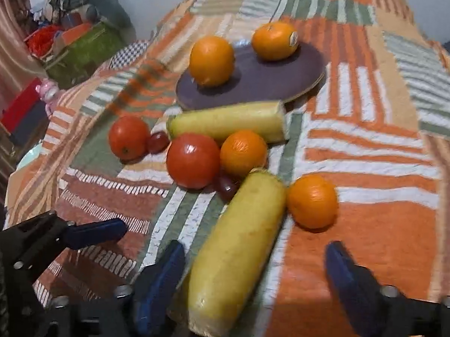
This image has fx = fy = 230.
The vertical direction in the picture that takes the long yellow squash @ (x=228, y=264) to the dark purple plate @ (x=255, y=79) is up.
Pushing the dark purple plate @ (x=255, y=79) to the long yellow squash moves it, in depth from the camera, closer
